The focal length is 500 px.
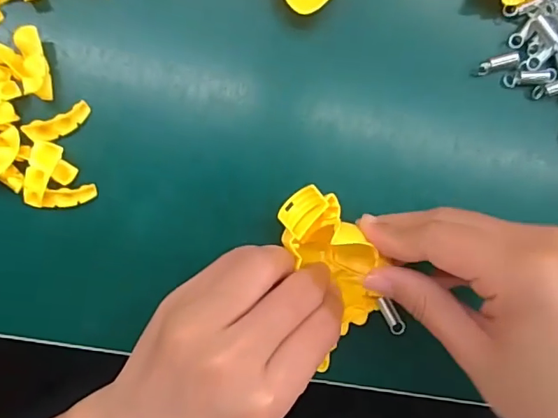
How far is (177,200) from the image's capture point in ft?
0.84

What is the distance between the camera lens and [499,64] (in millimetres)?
252

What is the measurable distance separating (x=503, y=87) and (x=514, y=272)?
131 mm

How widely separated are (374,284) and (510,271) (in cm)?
5.9

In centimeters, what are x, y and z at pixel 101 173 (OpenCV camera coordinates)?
(-8.4, -1.6, 24.6)

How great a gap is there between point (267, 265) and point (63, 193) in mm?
105

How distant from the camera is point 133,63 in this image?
246 mm

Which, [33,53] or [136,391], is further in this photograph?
[33,53]

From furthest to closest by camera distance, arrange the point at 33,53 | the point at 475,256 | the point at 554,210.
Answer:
the point at 554,210, the point at 33,53, the point at 475,256

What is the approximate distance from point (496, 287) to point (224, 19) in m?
0.18

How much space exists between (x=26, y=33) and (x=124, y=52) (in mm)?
40

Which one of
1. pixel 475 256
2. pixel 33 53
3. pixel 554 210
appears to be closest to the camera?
pixel 475 256

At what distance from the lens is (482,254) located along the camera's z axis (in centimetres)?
17.4

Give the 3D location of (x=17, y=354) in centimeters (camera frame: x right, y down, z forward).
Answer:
(-23.4, 13.3, 45.8)

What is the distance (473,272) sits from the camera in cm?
17.6

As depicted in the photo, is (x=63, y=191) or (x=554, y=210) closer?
(x=63, y=191)

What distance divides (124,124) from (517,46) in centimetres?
19.9

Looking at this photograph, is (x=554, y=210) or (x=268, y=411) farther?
(x=554, y=210)

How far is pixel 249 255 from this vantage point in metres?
0.20

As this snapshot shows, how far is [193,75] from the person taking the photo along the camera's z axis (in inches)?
9.76

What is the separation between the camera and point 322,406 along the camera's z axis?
0.34 metres

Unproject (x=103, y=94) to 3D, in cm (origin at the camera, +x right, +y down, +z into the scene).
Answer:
(-8.0, -5.2, 24.3)

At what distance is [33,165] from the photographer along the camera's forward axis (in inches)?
9.04
